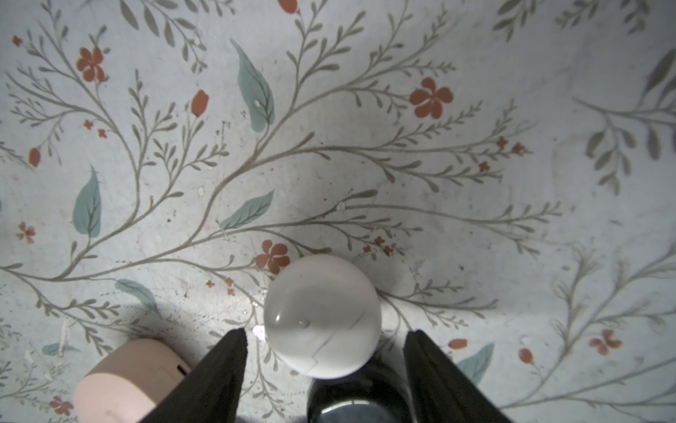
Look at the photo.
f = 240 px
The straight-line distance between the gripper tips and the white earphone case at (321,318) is 0.010 metres.
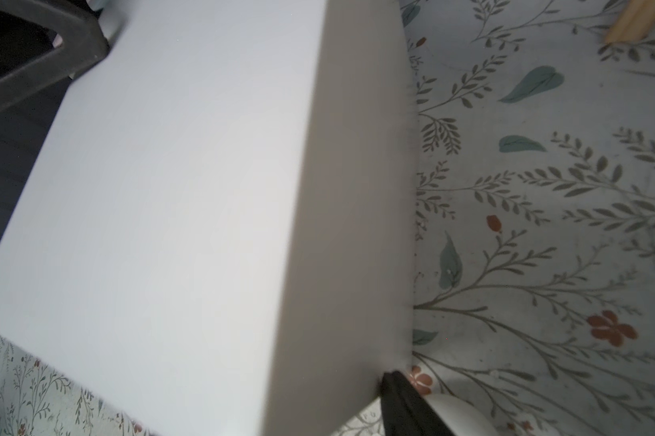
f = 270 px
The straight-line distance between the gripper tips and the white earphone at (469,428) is 0.089 metres.
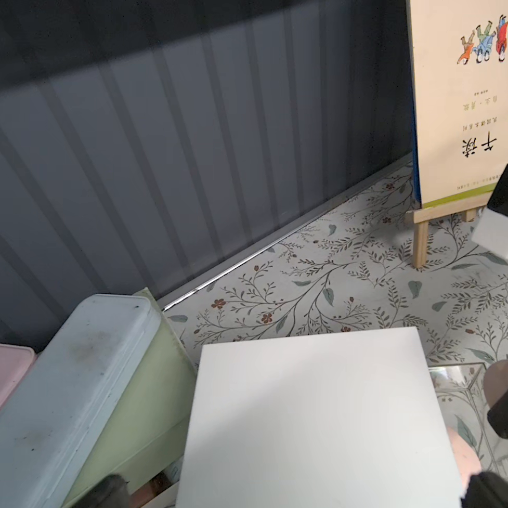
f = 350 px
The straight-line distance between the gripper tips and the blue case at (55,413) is 0.261 metres.
